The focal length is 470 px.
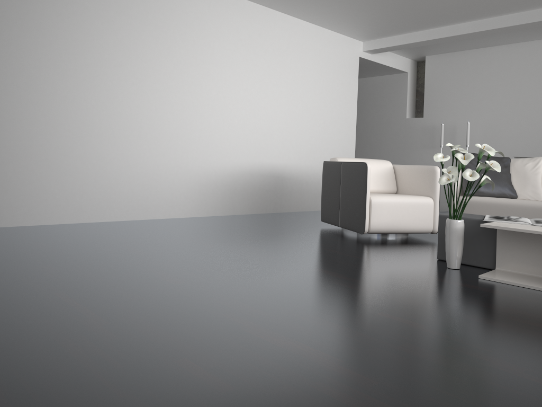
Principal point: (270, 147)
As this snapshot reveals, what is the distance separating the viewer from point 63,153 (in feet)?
13.2

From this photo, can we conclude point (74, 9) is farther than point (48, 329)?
Yes

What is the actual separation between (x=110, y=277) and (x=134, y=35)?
9.18 feet

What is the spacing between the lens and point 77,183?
162 inches

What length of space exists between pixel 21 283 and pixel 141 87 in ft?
8.74

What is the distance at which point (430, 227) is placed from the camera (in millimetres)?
4130

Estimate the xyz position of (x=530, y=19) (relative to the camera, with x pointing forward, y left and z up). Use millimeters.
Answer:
(5332, -2970, 1465)

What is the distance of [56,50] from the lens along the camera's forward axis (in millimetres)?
3986

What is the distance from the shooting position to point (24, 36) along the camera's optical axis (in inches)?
150

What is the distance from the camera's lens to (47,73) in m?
3.94

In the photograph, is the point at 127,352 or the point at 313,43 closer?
the point at 127,352

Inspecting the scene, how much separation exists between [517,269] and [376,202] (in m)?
1.30

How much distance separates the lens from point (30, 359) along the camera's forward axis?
1376mm

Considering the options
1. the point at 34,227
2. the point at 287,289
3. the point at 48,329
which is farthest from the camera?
the point at 34,227

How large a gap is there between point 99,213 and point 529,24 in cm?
511

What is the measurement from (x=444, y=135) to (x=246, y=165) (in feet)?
11.9

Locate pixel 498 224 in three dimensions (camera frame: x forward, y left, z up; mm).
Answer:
(2731, -1332, -453)

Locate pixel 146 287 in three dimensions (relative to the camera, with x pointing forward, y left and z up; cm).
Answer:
(219, 59, -66)

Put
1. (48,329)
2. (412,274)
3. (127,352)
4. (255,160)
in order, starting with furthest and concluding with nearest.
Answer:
(255,160) > (412,274) > (48,329) > (127,352)

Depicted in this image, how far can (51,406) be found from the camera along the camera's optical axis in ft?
3.69

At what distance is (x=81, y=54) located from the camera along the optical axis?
4.13 m

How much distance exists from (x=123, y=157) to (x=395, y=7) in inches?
138

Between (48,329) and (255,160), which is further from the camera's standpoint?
(255,160)
